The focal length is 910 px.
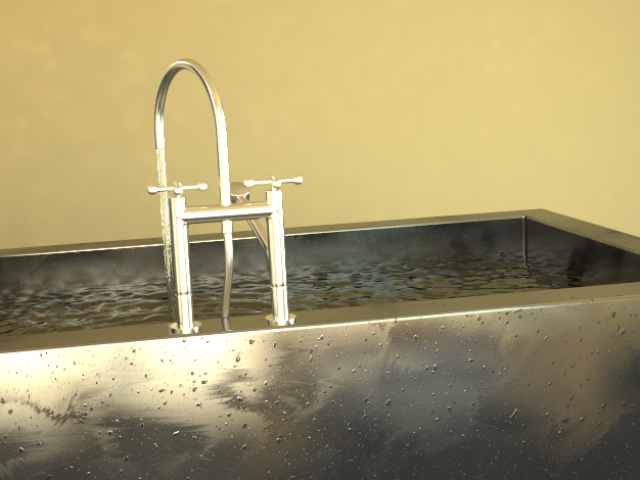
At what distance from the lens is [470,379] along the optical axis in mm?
1603

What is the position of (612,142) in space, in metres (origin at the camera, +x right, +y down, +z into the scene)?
(1.65, -0.55, 5.19)

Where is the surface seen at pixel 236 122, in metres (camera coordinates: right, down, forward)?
(-0.44, -0.63, 4.80)

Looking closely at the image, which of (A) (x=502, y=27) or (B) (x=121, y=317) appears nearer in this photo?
(B) (x=121, y=317)

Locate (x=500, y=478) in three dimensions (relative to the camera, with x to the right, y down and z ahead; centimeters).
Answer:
(32, 42, 164)

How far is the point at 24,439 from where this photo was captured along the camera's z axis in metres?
1.48

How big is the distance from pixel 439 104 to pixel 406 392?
11.7 feet

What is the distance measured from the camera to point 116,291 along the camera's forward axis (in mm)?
2391

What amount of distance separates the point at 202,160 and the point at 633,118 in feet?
8.00

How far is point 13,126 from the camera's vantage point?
4594 mm

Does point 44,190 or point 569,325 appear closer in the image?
point 569,325

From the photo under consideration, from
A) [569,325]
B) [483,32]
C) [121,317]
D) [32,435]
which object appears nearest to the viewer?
[32,435]

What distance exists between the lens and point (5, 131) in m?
4.59

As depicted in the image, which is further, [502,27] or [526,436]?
[502,27]

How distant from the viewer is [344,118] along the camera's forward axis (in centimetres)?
490

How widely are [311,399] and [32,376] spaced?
1.52ft

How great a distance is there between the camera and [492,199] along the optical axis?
16.8 feet

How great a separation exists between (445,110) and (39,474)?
384 cm

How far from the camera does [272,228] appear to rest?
1.53 metres

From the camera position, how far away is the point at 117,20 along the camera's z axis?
4.60m

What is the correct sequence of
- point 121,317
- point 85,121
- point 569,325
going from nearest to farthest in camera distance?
point 569,325, point 121,317, point 85,121

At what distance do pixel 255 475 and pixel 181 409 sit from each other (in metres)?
0.17

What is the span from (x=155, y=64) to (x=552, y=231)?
9.26 feet
